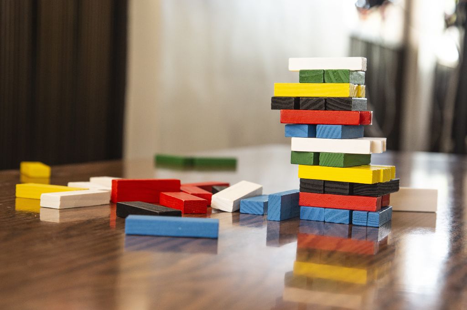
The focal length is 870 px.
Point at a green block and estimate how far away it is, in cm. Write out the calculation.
Pixel: (344, 159)
Opposite edges: (319, 159), (371, 159)
Apparent size = 371 − 319 = 52 px
True size ≈ 4.7 cm
Depth = focal length × true size ÷ apparent size = 870 × 4.7 ÷ 52 = 78.6 cm
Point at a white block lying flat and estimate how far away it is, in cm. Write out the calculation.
Pixel: (339, 145)
Opposite edges: (292, 144), (383, 147)
Apparent size = √((383 − 292)² + (147 − 144)²) = 91 px
True size ≈ 8.2 cm
Depth = focal length × true size ÷ apparent size = 870 × 8.2 ÷ 91 = 78.4 cm
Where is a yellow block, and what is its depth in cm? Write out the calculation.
Pixel: (315, 90)
Opposite edges: (274, 90), (356, 90)
Apparent size = 356 − 274 = 82 px
True size ≈ 7.5 cm
Depth = focal length × true size ÷ apparent size = 870 × 7.5 ÷ 82 = 79.6 cm
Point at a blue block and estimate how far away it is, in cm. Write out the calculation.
Pixel: (171, 226)
Opposite edges: (124, 224), (218, 228)
Apparent size = √((218 − 124)² + (228 − 224)²) = 94 px
True size ≈ 7.3 cm
Depth = focal length × true size ÷ apparent size = 870 × 7.3 ÷ 94 = 67.6 cm
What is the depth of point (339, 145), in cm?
78.6
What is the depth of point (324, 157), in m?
0.791
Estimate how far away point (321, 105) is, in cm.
78.6
